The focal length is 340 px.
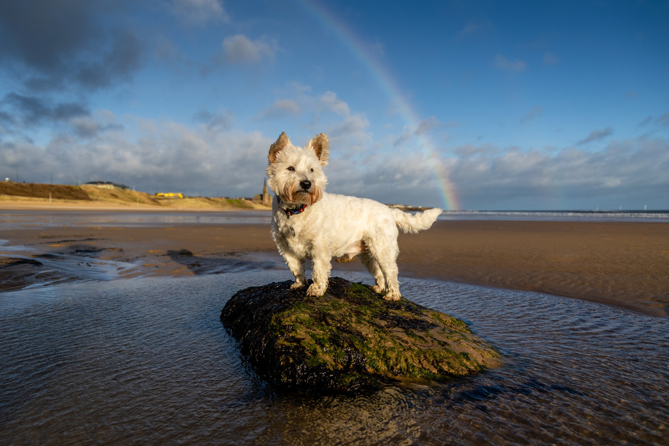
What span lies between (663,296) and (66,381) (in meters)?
10.4

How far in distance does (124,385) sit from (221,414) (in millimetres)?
1172

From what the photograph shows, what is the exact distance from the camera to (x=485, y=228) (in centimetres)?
2820

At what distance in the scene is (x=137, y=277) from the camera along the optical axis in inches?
334

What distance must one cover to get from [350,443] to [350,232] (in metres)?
3.28

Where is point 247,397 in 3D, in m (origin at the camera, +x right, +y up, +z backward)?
(-0.84, -1.68, -3.25)

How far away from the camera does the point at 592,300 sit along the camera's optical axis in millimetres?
7129

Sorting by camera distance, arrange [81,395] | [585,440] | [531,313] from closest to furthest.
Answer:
[585,440], [81,395], [531,313]

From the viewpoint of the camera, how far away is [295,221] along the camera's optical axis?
16.3 feet

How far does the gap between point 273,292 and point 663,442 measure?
441 centimetres

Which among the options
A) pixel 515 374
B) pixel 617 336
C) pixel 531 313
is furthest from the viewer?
pixel 531 313

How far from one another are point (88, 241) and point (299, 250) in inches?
534

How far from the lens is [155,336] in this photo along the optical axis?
466 cm

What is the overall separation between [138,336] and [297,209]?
277cm

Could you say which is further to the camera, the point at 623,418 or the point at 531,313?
the point at 531,313

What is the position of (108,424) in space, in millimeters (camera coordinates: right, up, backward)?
(-1838, -1636, -2742)

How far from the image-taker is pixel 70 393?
3180mm

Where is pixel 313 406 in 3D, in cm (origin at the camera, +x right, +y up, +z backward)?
(-19, -169, -311)

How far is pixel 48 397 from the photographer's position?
3086mm

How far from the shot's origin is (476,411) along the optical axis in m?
3.07

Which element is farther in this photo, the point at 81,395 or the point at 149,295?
the point at 149,295

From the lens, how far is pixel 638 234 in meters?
21.3

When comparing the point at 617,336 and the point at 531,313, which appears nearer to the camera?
the point at 617,336
